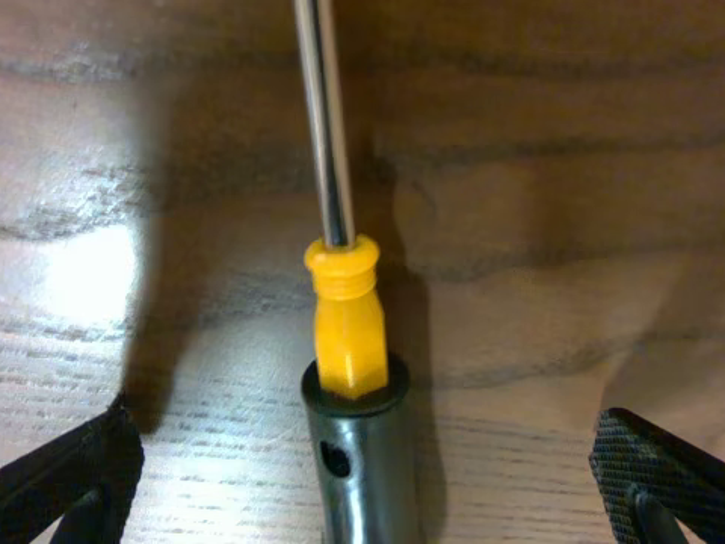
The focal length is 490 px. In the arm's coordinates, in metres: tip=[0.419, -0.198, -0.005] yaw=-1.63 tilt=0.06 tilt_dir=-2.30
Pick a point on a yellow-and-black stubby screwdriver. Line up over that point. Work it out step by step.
Yellow-and-black stubby screwdriver: at (355, 386)
Where the gripper would land: (361, 449)
Gap right in the image ≈ -0.001 m
Gap up in the image ≈ 0.022 m
Image right, in the arm's axes = (cos(yaw), sin(yaw)) = (cos(-1.63), sin(-1.63)) = (-0.059, -0.998)
Image up, in the arm's axes = (-sin(yaw), cos(yaw)) = (0.998, -0.059)
Move = gap right · image right + gap up · image up = -0.001 · (-0.059, -0.998) + 0.022 · (0.998, -0.059) = (0.022, 0.000) m
Target = tip + move = (0.419, -0.198) + (0.022, 0.000) = (0.441, -0.198) m
Length of the move = √(0.022² + 0.000²) = 0.022 m
Lined up already (within 0.02 m)? 0.022 ≥ 0.02, so no
